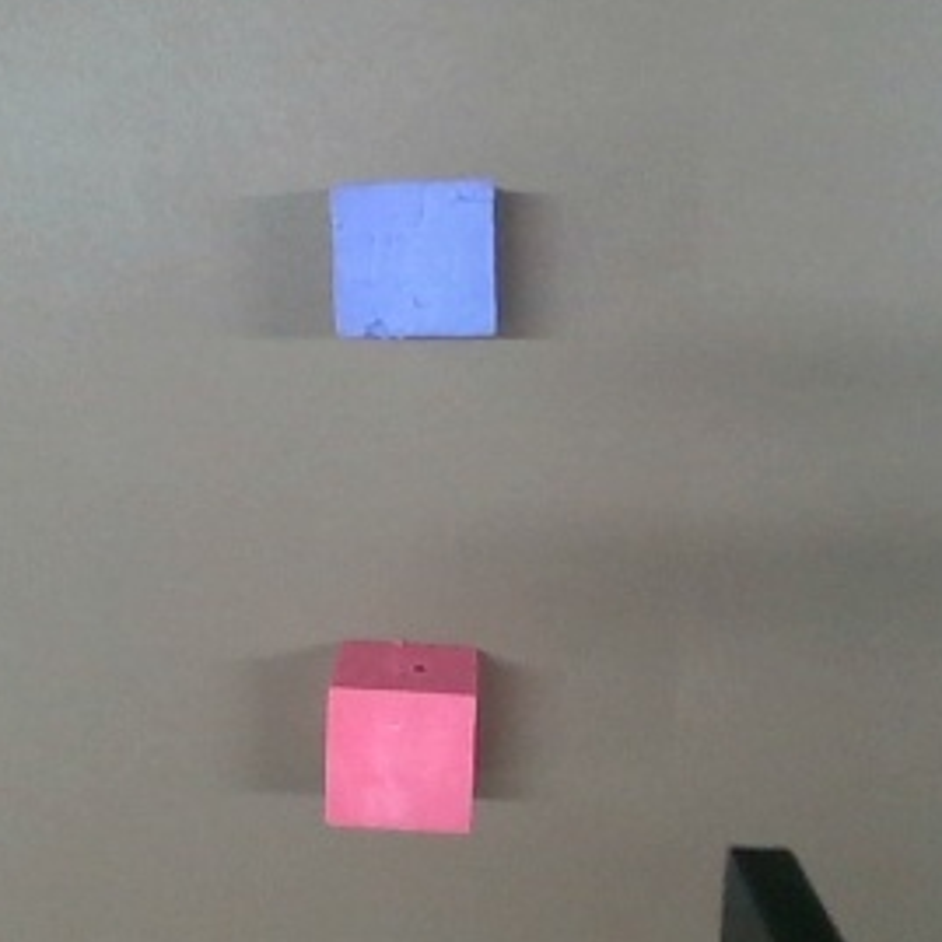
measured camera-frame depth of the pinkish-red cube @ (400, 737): 21.6in
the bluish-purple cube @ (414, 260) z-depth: 20.4in
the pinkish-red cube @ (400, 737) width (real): 2.4in
